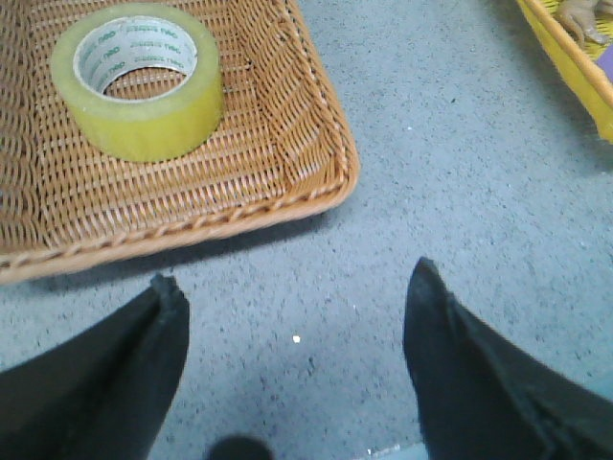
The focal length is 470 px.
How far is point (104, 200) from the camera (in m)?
0.327
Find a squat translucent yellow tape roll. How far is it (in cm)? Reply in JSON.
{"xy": [122, 38], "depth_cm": 35.1}
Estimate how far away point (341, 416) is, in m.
0.285
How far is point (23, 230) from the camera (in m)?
0.301
